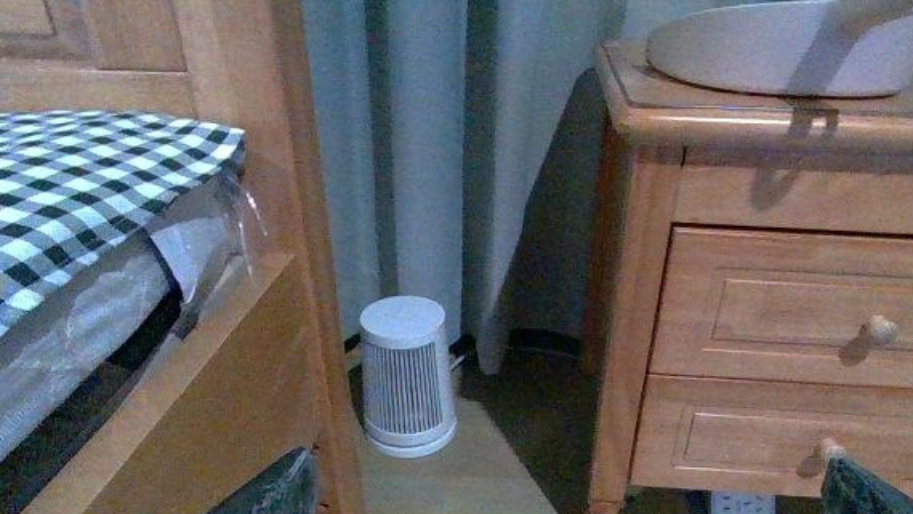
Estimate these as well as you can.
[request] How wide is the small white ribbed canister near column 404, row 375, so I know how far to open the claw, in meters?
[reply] Looks like 0.120 m.
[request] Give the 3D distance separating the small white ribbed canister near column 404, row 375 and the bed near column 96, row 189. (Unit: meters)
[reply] I get 0.546 m.
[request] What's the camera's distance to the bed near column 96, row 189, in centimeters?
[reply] 31.3 cm, roughly.
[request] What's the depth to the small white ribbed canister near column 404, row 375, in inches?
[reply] 33.1 in.
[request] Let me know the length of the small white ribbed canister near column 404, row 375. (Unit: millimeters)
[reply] About 224 mm, I think.
